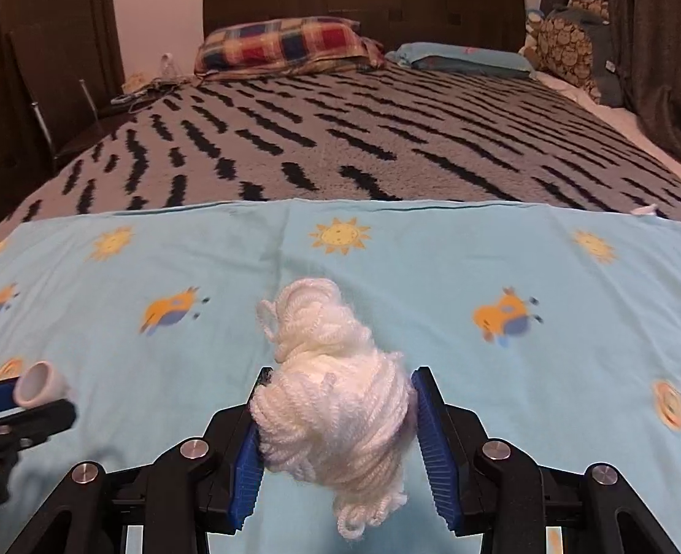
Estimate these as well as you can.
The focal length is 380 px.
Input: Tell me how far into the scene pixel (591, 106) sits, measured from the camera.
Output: 38.5 inches
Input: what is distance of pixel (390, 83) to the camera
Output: 40.3 inches
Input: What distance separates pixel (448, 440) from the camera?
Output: 3.1 inches
